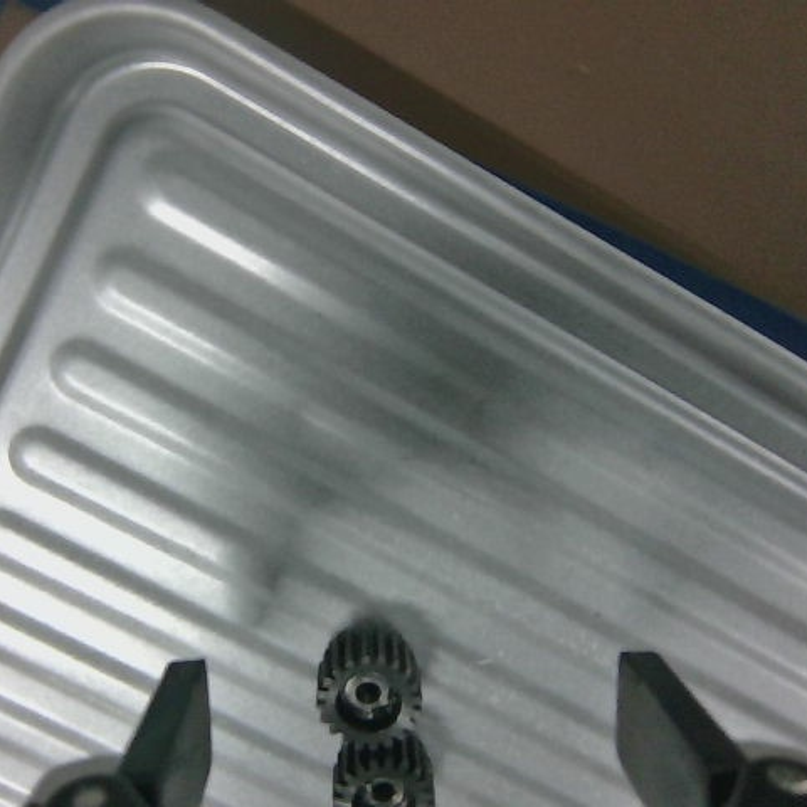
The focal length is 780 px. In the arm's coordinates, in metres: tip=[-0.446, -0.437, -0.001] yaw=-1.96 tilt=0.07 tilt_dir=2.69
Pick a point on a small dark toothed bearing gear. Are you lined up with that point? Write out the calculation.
Small dark toothed bearing gear: pixel (367, 686)
Spot straight below the gripper: (409, 685)
Error right in the picture ≈ -0.009 m
Error up in the picture ≈ 0.000 m
Picture right, in the arm's axes = (cos(yaw), sin(yaw)) = (cos(-1.96), sin(-1.96)) = (-0.379, -0.925)
Picture up, in the arm's axes = (-sin(yaw), cos(yaw)) = (0.925, -0.379)
Move = error right * picture right + error up * picture up = -0.009 * (-0.379, -0.925) + 0.000 * (0.925, -0.379) = (0.003, 0.008) m
New position = tip + move = (-0.446, -0.437) + (0.003, 0.008) = (-0.443, -0.429) m
Length of the move = sqrt(0.003^2 + 0.008^2) = 0.009 m
Lined up (within 0.02 m)? 0.009 < 0.02, so yes
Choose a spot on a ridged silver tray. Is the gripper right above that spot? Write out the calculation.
Ridged silver tray: pixel (147, 337)
Spot straight below the gripper: (409, 685)
Error right in the picture ≈ -0.051 m
Error up in the picture ≈ 0.072 m
Picture right, in the arm's axes = (cos(yaw), sin(yaw)) = (cos(-1.96), sin(-1.96)) = (-0.379, -0.925)
Picture up, in the arm's axes = (-sin(yaw), cos(yaw)) = (0.925, -0.379)
Move = error right * picture right + error up * picture up = -0.051 * (-0.379, -0.925) + 0.072 * (0.925, -0.379) = (0.086, 0.020) m
New position = tip + move = (-0.446, -0.437) + (0.086, 0.020) = (-0.360, -0.417) m
Length of the move = sqrt(0.086^2 + 0.020^2) = 0.088 m
Lined up (within 0.02 m)? 0.088 >= 0.02, so no
